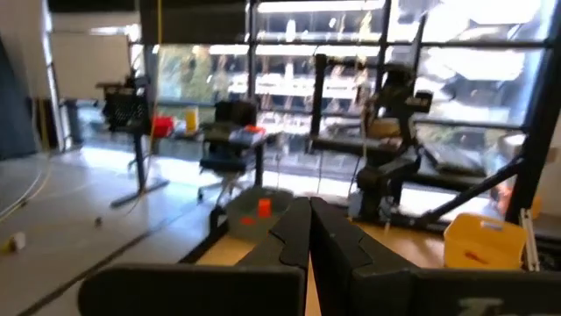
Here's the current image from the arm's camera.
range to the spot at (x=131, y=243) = 7.4 feet
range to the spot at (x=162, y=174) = 12.7 feet
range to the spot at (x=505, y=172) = 2.3 feet
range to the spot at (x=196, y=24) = 10.1 feet
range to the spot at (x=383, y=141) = 4.2 feet
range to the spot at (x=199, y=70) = 11.2 feet
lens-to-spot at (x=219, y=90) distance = 11.3 feet
